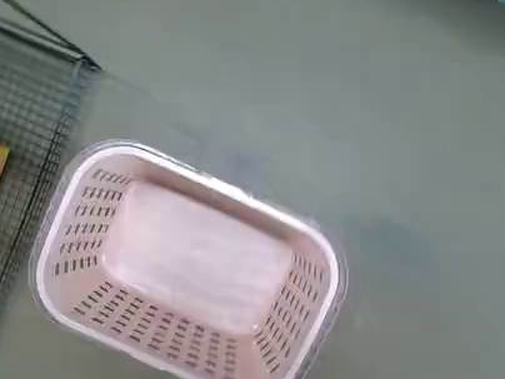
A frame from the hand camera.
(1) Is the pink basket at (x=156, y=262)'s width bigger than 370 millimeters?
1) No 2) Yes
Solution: 1
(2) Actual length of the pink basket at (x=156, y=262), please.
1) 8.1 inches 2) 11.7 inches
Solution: 2
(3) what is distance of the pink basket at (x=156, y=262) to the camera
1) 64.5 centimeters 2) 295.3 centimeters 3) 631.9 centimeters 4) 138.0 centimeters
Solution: 1
